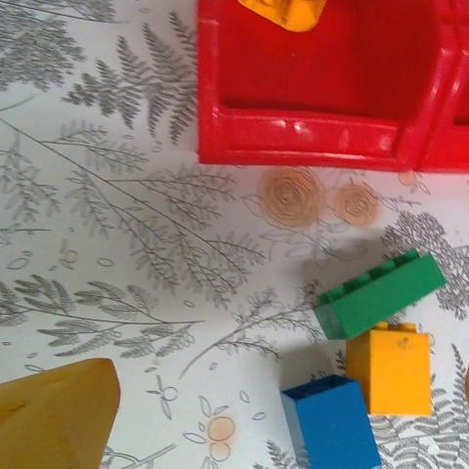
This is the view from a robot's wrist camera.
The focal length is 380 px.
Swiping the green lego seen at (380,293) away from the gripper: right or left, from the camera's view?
right
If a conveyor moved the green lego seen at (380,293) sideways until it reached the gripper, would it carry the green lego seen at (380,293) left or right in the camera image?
left
